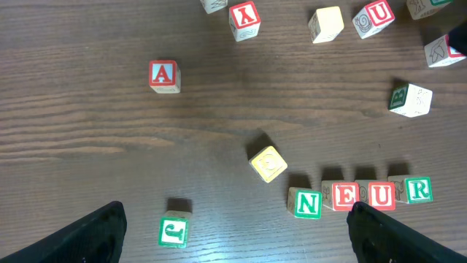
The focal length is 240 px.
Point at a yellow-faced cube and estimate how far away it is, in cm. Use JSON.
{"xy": [268, 164], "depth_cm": 26.0}
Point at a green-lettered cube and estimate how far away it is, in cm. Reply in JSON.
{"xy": [303, 200], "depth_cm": 25.8}
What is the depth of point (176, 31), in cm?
30.3
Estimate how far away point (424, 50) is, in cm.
31.8
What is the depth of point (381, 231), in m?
0.072
